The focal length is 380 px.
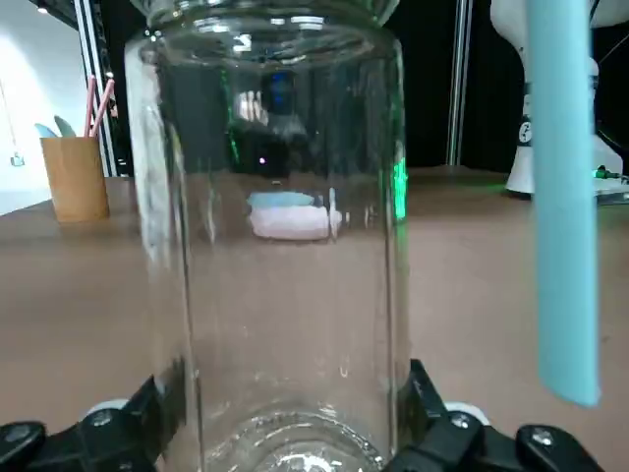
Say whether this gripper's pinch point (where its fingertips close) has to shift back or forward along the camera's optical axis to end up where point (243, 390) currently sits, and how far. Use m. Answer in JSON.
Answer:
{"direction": "back", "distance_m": 0.035}

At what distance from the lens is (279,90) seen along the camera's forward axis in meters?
0.105

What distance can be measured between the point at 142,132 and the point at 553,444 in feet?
0.431

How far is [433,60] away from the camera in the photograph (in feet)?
4.089

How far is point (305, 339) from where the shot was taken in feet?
0.397

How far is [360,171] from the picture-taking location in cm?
11.6

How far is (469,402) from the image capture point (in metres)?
0.188

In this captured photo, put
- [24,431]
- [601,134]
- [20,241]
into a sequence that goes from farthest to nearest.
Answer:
1. [601,134]
2. [20,241]
3. [24,431]

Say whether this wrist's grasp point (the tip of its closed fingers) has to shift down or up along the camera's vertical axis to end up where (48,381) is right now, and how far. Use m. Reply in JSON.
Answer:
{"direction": "down", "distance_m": 0.028}

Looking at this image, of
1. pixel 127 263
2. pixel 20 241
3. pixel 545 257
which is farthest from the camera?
pixel 20 241

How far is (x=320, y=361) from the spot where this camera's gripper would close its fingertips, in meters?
0.036

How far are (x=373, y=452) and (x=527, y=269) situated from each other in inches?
11.71

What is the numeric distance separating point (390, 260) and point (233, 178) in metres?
0.057

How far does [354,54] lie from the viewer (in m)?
0.106

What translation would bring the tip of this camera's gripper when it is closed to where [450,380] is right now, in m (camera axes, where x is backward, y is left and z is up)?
(-0.050, -0.081, -0.024)

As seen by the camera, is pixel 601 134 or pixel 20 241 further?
pixel 601 134

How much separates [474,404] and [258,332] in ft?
0.421

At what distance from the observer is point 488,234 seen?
1.593 feet

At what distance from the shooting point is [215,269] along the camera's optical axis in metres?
0.114

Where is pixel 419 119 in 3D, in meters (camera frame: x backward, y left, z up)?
(-1.290, -0.349, 0.414)

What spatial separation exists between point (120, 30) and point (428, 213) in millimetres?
1024

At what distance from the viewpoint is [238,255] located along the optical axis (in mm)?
113

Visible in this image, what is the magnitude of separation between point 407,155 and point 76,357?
1234mm

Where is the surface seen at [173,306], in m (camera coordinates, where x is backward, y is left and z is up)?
(-0.115, 0.043, -0.020)

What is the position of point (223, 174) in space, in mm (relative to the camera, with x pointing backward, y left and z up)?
(-109, 26, 19)

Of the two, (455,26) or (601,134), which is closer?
(601,134)

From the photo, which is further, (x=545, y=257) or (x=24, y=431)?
(x=545, y=257)
